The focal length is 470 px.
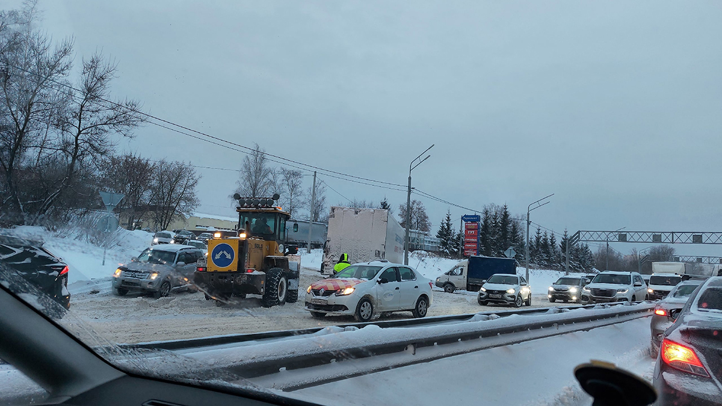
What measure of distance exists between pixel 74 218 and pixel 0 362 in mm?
676

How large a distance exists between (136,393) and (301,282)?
14555 millimetres

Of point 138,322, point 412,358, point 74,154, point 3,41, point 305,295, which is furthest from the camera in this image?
point 305,295

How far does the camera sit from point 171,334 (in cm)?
460

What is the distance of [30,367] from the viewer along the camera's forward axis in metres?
2.04

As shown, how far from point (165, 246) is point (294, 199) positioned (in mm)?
2970

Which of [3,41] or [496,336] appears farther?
[496,336]

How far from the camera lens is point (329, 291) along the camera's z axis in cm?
1164

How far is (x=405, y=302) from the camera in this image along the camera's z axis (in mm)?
13344

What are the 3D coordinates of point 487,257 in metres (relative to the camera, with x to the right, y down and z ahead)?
(8.24, 3.56, 30.83)

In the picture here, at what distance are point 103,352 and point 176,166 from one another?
1.05 metres

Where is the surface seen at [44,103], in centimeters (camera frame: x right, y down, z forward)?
(-131, -41, 196)

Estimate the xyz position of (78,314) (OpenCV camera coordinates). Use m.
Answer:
(-1.39, 0.55, 2.34)

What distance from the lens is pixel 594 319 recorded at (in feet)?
18.5

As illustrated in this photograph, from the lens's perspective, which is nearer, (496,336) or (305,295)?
(496,336)

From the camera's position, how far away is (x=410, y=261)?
145ft

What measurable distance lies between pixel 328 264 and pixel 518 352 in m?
20.2

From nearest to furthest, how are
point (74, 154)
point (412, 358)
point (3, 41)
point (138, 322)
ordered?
point (3, 41) < point (74, 154) < point (412, 358) < point (138, 322)

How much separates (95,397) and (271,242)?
36.5 ft

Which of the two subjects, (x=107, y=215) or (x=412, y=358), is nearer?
(x=107, y=215)

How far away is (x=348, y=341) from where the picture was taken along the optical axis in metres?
3.02

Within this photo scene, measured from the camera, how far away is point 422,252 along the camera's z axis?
5147cm

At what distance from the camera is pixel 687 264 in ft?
125
